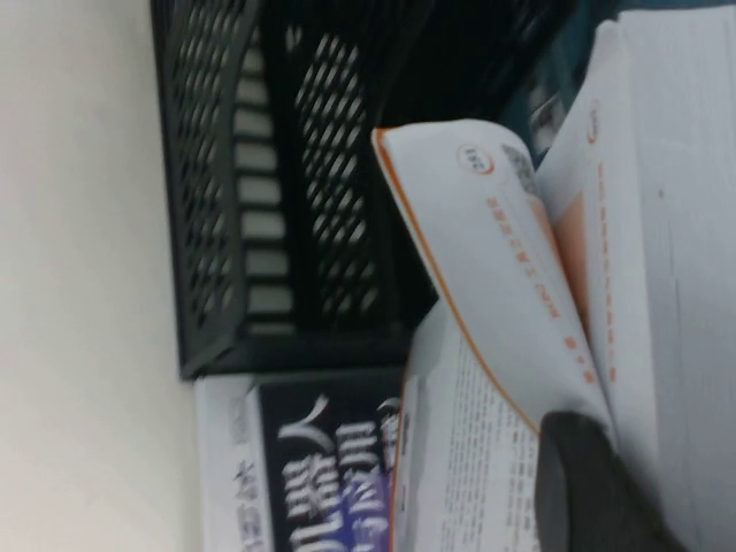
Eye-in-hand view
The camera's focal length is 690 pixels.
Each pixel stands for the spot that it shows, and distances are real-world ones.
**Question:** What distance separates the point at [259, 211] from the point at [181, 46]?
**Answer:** 11.0 cm

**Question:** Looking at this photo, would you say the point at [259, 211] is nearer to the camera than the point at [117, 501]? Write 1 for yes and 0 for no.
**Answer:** 0

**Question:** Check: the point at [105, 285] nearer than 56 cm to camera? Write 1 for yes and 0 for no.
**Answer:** 1

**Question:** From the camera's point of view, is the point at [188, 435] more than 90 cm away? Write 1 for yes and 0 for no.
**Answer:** 0

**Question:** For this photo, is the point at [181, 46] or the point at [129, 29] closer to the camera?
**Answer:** the point at [181, 46]

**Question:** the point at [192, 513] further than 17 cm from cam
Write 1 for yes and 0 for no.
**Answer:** 1

